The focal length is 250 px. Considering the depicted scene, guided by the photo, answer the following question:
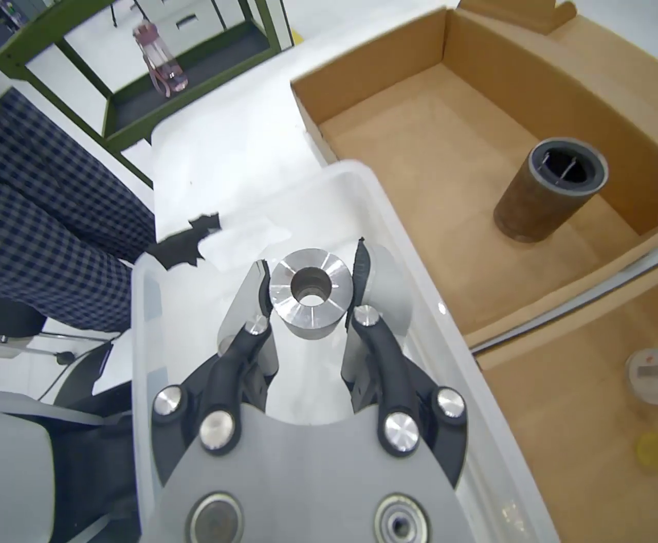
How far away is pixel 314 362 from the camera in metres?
0.224

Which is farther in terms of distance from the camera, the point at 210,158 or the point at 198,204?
the point at 210,158

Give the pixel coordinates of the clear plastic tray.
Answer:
(395, 221)

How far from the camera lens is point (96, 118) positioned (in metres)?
1.907

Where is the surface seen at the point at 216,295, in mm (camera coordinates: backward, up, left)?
(-272, -41, 114)

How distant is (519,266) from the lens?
0.663ft

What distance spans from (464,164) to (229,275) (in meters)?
0.271

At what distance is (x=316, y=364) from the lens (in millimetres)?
223

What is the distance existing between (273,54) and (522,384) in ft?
3.125

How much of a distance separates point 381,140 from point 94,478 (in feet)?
2.586

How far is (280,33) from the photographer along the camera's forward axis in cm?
148.0

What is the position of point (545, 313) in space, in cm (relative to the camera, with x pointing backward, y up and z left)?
(-13.2, -3.1, -13.1)

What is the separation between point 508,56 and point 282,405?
0.409 meters

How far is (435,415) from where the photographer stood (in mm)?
65

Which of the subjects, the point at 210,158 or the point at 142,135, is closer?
the point at 210,158

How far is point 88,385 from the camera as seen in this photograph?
0.536 meters

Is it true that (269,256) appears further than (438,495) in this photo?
Yes

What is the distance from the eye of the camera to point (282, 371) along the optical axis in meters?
0.228

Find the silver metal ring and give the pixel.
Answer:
(308, 302)
